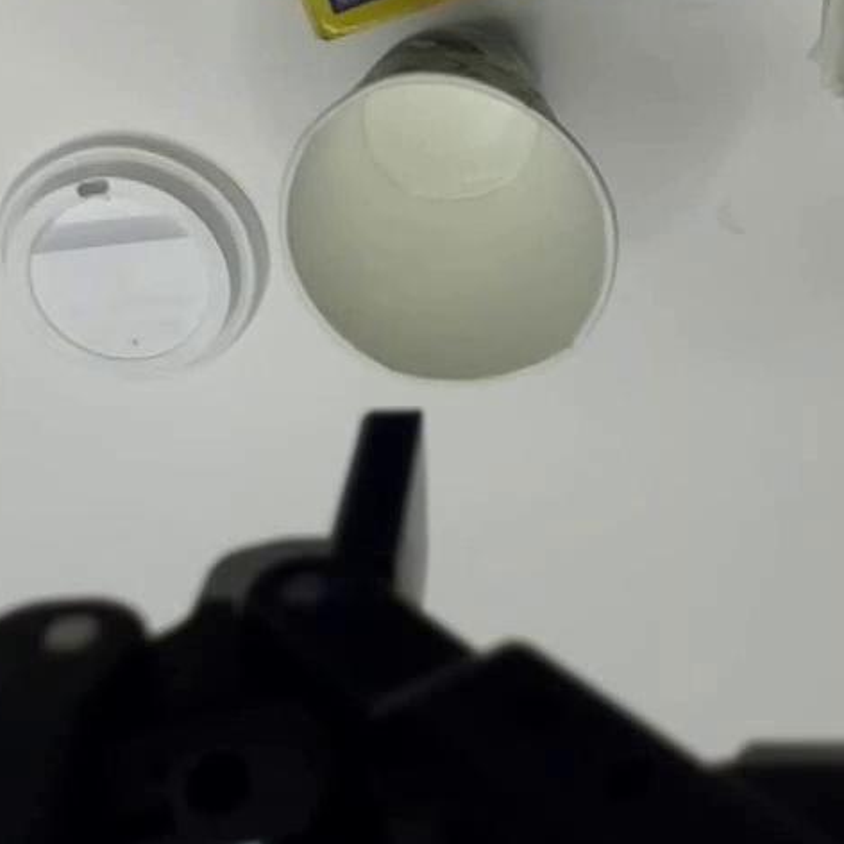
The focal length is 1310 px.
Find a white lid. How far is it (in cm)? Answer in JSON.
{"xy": [131, 231], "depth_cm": 44.7}
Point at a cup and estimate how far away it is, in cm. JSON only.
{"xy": [449, 201], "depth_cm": 44.5}
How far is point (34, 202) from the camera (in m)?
0.440
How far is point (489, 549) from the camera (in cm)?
53.0
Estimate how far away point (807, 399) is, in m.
0.506
